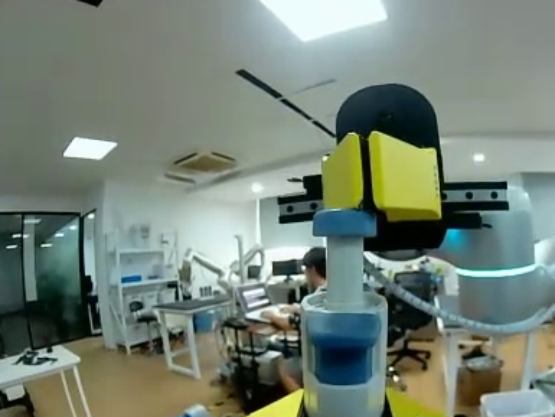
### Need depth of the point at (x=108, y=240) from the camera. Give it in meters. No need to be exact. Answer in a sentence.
The point at (x=108, y=240) is at a depth of 4.34 m.

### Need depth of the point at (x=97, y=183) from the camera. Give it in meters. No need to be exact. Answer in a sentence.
The point at (x=97, y=183) is at a depth of 4.64 m.

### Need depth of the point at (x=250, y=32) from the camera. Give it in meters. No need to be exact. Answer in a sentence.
The point at (x=250, y=32) is at a depth of 1.82 m.

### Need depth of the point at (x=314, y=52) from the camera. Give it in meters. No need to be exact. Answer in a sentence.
The point at (x=314, y=52) is at a depth of 2.06 m.

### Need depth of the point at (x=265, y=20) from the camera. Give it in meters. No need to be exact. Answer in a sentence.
The point at (x=265, y=20) is at a depth of 1.71 m.

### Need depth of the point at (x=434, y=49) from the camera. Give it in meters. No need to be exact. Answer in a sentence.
The point at (x=434, y=49) is at a depth of 1.83 m.

